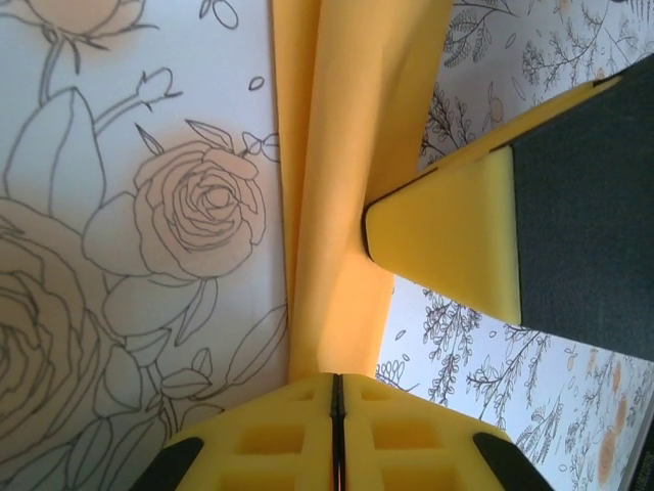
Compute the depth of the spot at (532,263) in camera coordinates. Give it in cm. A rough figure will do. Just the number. 7
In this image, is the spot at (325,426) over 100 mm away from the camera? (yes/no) no
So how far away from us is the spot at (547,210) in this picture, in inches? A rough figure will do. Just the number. 3
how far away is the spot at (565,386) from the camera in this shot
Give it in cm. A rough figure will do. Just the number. 22
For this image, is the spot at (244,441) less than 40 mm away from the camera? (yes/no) no
